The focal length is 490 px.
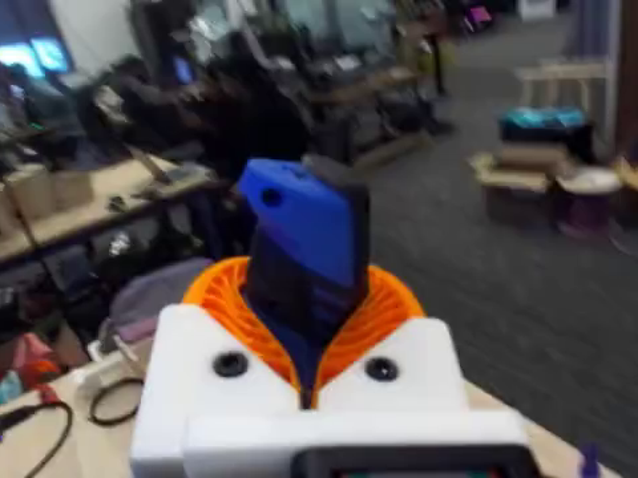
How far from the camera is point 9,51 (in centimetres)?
486.5

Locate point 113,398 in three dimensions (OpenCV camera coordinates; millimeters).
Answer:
(-363, 283, 845)

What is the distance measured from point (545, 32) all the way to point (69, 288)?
16.669 ft

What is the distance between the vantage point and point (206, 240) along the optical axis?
93.37 inches

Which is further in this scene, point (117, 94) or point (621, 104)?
point (117, 94)

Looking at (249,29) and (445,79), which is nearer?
(249,29)

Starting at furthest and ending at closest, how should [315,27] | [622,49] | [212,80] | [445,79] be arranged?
[445,79], [315,27], [622,49], [212,80]

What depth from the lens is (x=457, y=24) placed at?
5.593 meters

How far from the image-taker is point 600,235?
3.033 m

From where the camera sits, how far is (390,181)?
438.7 cm

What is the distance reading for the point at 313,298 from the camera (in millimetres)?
161

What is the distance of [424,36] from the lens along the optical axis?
205.14 inches

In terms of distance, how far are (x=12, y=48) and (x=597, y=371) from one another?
18.827 ft

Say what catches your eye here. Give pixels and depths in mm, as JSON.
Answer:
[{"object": "blue screwdriver", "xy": [303, 239], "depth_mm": 162}]

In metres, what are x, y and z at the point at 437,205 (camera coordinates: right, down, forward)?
(0.913, -0.263, 3.799)

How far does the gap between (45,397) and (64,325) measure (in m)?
0.295

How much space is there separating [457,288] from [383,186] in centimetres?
173.9

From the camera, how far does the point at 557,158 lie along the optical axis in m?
3.190
